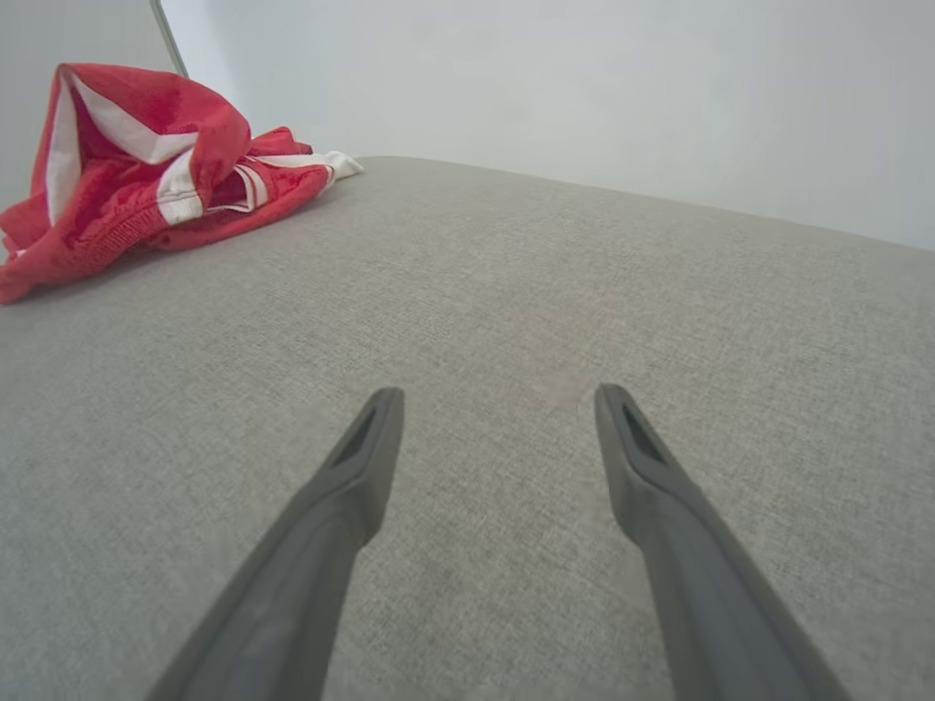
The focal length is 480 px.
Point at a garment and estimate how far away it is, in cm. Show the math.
Location: (136, 166)
Edges: (126, 66), (180, 250)
Size in pixels = √((180 − 126)² + (250 − 66)²) = 192 px
Physical size ≈ 12.4 cm
Distance = focal length × physical size ÷ size in pixels = 480 × 12.4 ÷ 192 = 31.0 cm
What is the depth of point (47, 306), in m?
0.315
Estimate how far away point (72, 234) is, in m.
0.305
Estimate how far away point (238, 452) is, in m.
0.192
